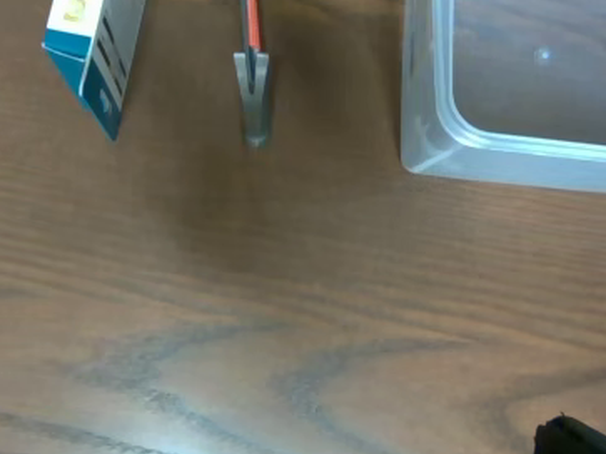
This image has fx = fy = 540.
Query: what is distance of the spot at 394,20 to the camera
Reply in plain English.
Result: It's about 33.5cm away.
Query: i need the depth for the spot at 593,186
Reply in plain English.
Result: It's about 31.9cm away.
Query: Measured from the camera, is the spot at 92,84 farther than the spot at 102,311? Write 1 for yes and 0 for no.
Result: 0
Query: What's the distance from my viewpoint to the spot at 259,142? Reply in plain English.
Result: About 31.1cm from the camera.
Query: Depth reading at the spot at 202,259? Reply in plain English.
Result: It's 30.0cm away.
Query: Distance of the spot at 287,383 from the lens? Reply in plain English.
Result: Looks like 29.5cm.
